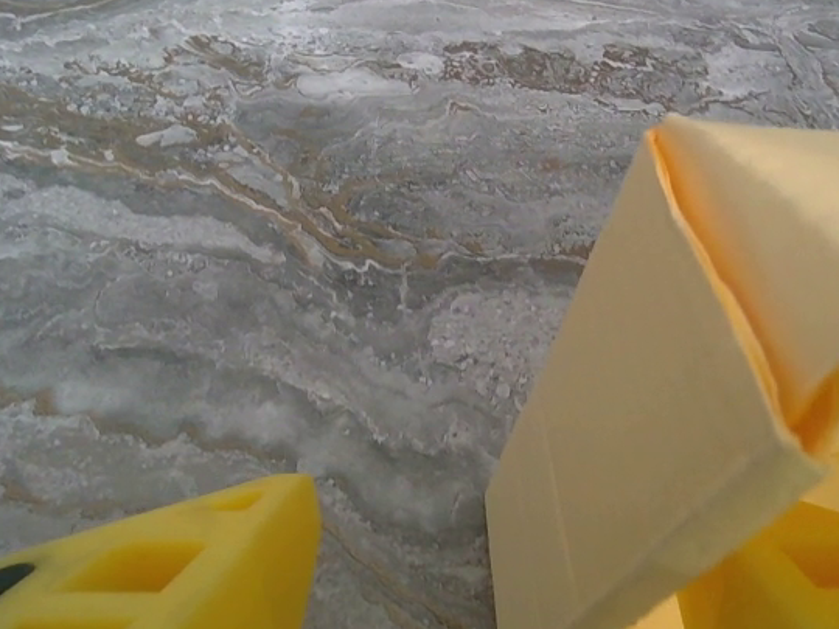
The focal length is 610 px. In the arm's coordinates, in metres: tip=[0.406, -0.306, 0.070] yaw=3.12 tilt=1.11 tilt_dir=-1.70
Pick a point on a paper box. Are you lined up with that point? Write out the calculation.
Paper box: pixel (645, 418)
Where the gripper would land, going straight down: (443, 577)
Error right in the image ≈ 0.011 m
Error up in the image ≈ 0.001 m
Image right, in the arm's axes = (cos(yaw), sin(yaw)) = (cos(3.12), sin(3.12)) = (-1.000, 0.022)
Image up, in the arm's axes = (-sin(yaw), cos(yaw)) = (-0.022, -1.000)
Move = error right * image right + error up * image up = 0.011 * (-1.000, 0.022) + 0.001 * (-0.022, -1.000) = (-0.011, -0.001) m
Goal = tip + move = (0.406, -0.306) + (-0.011, -0.001) = (0.395, -0.307) m
Length of the move = sqrt((-0.011)^2 + (-0.001)^2) = 0.011 m
Lined up (within 0.02 m)? 0.011 < 0.02, so yes
